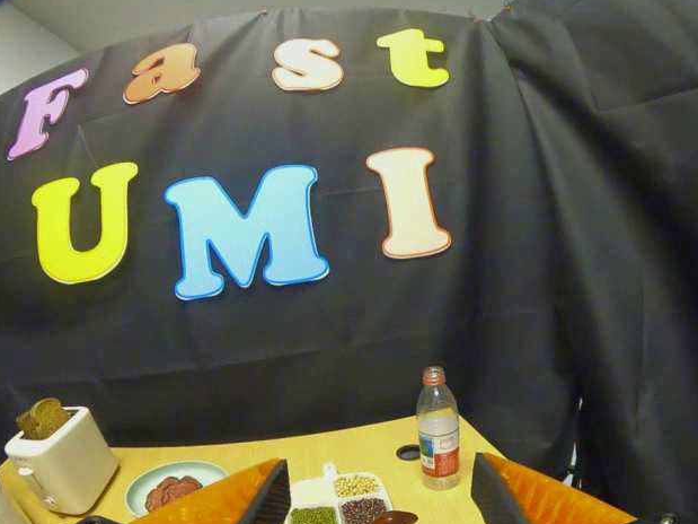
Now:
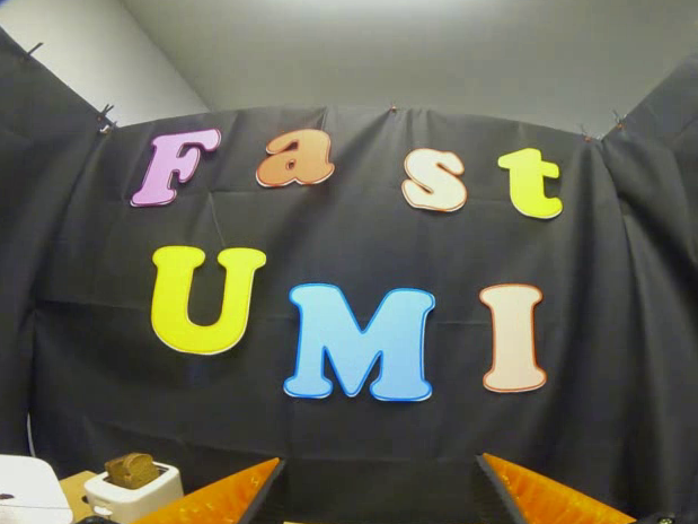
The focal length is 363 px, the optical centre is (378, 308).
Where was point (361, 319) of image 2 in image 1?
[241, 204]
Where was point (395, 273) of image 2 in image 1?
[272, 155]
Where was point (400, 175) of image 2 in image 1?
[271, 65]
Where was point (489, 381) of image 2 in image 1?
[389, 247]
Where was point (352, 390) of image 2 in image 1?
[244, 280]
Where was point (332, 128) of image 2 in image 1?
[198, 39]
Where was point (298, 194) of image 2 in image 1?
[166, 103]
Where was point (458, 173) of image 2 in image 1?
[333, 56]
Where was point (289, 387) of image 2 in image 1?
[180, 291]
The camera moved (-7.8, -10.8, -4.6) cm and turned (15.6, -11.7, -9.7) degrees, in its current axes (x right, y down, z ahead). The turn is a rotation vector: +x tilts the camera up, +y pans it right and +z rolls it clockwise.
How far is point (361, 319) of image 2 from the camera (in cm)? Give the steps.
Same point in image 1: (241, 204)
Lens distortion: too large to triangulate
Depth: about 88.5 cm
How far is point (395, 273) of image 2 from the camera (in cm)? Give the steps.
Same point in image 1: (272, 155)
Lens distortion: too large to triangulate
Depth: about 91.6 cm
